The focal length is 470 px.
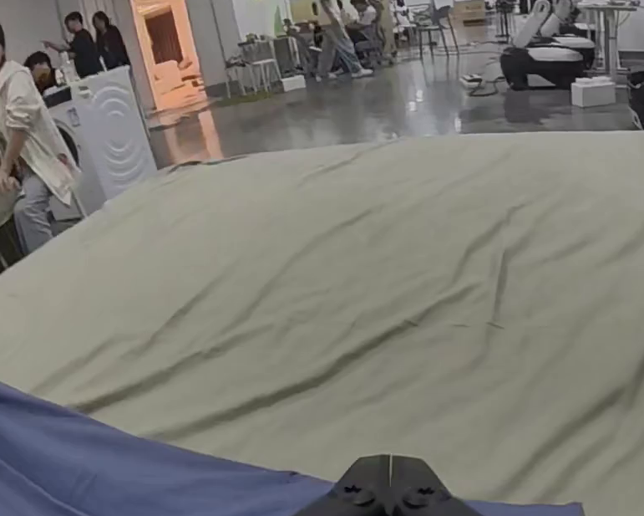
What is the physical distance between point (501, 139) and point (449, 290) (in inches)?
26.06

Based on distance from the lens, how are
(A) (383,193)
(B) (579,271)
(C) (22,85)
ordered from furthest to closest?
(C) (22,85)
(A) (383,193)
(B) (579,271)

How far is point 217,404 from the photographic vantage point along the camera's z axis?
44.9 centimetres

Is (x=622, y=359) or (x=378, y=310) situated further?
(x=378, y=310)

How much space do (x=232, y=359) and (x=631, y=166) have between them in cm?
78.6

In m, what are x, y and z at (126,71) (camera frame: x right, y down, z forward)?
(-1.349, -1.243, 2.927)

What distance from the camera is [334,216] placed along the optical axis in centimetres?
81.0

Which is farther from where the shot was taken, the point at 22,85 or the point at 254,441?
the point at 22,85

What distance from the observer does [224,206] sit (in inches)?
38.57

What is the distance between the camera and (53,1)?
6.636m

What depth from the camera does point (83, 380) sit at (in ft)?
1.744

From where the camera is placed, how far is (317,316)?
0.547 m

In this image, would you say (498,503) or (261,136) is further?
(261,136)

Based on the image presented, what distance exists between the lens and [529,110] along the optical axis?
316.5cm

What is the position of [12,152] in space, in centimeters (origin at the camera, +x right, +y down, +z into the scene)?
(-131.0, -43.6, 172.4)

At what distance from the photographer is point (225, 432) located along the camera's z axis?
0.412 m

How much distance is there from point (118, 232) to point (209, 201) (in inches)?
8.62

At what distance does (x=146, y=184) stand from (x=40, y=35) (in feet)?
24.923

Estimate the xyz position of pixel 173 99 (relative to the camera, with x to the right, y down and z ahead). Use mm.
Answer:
(-2647, -2729, 7850)

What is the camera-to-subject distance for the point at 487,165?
2.932 feet

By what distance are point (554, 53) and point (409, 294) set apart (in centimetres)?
385.3

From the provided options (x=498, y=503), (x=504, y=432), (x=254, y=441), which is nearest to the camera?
(x=498, y=503)

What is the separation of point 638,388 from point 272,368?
351 millimetres
